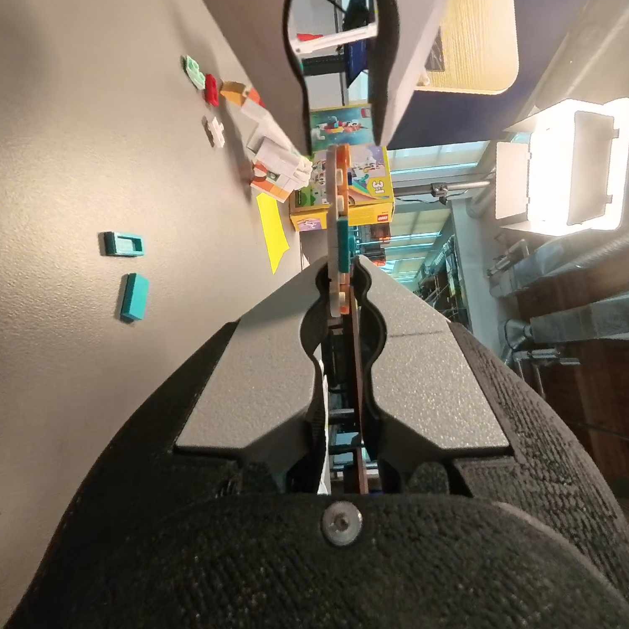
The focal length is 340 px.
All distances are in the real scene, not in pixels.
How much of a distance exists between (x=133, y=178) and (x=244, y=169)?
0.499 ft

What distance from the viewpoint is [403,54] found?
0.284 ft

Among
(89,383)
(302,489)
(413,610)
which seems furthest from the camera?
(302,489)

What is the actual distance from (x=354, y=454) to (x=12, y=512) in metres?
2.33

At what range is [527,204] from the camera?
751 mm

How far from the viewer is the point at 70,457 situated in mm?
104

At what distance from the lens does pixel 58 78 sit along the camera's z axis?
0.10 metres

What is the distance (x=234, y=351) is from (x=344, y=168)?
67 millimetres

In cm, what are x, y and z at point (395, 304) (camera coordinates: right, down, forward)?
(2.5, -0.4, 10.1)

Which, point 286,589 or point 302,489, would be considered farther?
point 302,489

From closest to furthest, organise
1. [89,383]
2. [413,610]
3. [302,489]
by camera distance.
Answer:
[413,610]
[89,383]
[302,489]

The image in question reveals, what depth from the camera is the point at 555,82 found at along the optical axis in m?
1.66

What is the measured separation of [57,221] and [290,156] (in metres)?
0.20

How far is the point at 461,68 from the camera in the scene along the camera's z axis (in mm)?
469

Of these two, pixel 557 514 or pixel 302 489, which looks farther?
pixel 302 489

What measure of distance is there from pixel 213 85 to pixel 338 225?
177 mm

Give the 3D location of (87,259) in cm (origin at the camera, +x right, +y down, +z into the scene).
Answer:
(-7.0, -1.8, 11.2)

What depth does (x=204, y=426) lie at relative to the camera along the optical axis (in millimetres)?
73

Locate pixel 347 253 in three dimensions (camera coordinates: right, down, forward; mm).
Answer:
(11, -20, 101)

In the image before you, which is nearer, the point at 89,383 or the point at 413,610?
the point at 413,610

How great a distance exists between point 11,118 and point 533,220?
0.89 metres

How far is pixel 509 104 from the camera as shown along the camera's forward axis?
1841 millimetres

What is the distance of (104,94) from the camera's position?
0.400 ft
